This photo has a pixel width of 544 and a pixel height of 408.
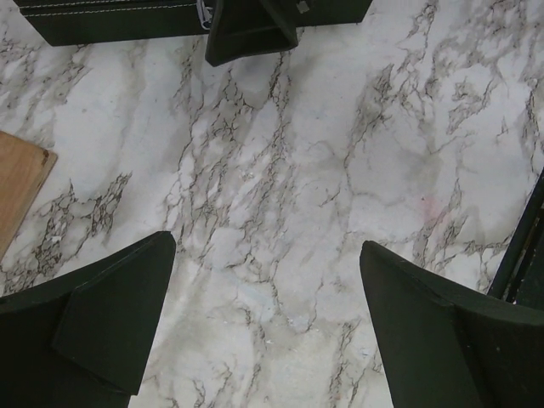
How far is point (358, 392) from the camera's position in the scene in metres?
0.318

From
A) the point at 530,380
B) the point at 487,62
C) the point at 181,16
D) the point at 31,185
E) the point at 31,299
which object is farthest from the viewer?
the point at 487,62

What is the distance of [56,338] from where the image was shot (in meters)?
0.073

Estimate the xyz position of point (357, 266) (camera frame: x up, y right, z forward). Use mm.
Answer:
(-59, 84, 336)

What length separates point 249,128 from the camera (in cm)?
34.7

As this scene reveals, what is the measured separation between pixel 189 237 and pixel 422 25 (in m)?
0.357

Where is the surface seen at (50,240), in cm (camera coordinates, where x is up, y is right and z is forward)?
(-3.0, -21.2, 31.3)

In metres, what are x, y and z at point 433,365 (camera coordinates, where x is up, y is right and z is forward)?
(-0.037, 0.038, 0.077)

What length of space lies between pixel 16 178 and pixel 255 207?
22.5 centimetres

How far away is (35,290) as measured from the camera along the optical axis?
8.5 cm

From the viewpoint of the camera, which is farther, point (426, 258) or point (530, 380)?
point (426, 258)

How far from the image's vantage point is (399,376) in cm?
9.8

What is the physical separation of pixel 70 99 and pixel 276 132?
21.3cm

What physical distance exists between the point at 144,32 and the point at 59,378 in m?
0.359

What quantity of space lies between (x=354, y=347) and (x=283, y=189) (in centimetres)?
17.1

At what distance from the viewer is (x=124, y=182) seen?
1.073 feet

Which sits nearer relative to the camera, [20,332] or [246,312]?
[20,332]

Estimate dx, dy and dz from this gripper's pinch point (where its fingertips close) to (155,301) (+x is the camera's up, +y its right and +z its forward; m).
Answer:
(-0.018, -0.040, -0.019)

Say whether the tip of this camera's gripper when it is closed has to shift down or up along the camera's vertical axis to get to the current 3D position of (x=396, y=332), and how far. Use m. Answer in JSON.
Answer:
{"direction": "down", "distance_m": 0.019}

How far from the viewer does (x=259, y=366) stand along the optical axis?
1.027 ft

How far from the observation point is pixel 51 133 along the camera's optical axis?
327mm

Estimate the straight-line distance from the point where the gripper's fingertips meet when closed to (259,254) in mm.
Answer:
182

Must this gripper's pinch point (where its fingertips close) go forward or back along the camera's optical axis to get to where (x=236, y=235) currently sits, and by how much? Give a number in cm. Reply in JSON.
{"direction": "forward", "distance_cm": 18.0}

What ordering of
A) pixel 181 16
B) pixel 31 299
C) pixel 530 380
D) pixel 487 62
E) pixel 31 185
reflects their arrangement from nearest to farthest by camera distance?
pixel 530 380, pixel 31 299, pixel 31 185, pixel 181 16, pixel 487 62

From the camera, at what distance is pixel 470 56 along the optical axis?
1.262ft

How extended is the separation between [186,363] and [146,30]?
33.3 cm

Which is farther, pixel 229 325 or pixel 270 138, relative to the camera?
pixel 270 138
